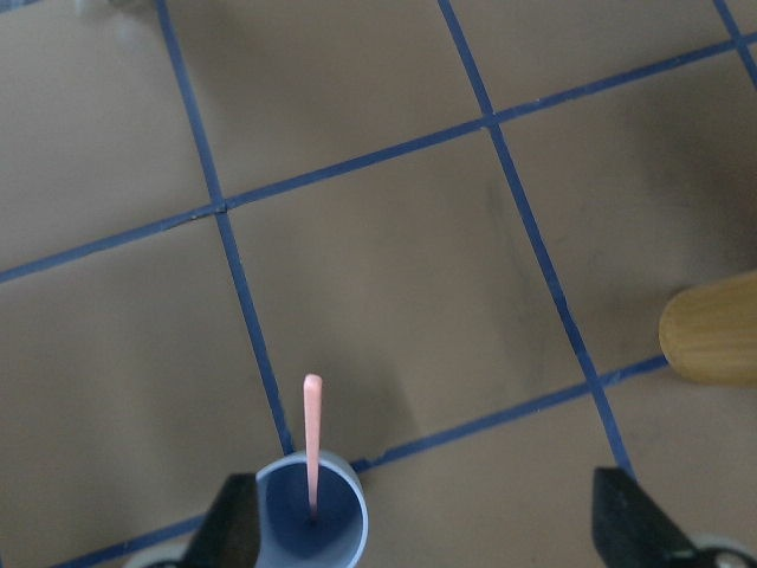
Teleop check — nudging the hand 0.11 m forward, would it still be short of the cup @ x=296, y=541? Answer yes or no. Yes
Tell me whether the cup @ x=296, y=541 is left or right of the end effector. Left
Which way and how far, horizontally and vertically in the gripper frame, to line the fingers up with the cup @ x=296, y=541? Left by 0.072 m, down by 0.146 m
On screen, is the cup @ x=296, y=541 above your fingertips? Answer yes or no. No
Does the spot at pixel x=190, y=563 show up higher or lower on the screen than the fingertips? Lower
